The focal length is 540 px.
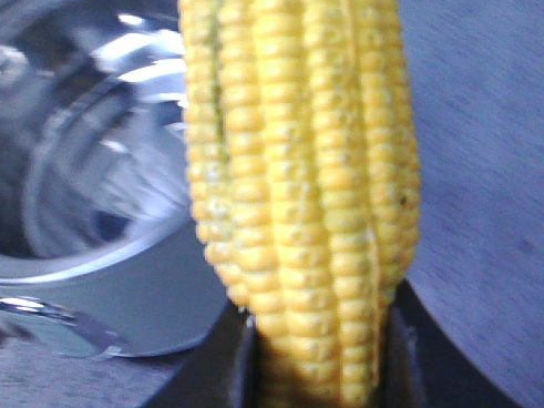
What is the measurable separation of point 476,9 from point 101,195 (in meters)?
0.333

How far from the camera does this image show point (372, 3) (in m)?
0.087

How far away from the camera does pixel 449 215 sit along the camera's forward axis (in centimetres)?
36.0

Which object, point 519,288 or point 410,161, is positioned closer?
point 410,161

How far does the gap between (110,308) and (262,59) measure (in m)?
0.221

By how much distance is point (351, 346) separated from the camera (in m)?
0.086

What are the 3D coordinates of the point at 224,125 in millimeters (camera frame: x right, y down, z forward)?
(-8, -13, 87)

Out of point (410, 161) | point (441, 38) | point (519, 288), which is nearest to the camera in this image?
point (410, 161)

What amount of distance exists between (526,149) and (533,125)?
21 mm

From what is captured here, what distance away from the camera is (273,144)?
0.277 ft

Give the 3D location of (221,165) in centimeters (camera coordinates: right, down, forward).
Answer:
(-0.8, -0.6, 8.8)

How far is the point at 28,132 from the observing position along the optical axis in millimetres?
397

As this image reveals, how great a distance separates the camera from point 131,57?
403mm

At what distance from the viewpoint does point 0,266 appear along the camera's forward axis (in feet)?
0.882

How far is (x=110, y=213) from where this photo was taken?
0.376 metres

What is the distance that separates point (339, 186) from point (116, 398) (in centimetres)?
32.1

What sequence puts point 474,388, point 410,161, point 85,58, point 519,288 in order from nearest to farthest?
point 474,388 → point 410,161 → point 519,288 → point 85,58

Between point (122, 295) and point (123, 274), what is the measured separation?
0.018 meters

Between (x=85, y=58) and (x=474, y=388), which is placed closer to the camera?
(x=474, y=388)

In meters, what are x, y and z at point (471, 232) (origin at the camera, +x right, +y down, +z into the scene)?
(0.131, 0.019, 0.350)

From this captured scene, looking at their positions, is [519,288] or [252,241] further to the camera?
[519,288]

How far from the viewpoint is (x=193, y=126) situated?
3.59 inches
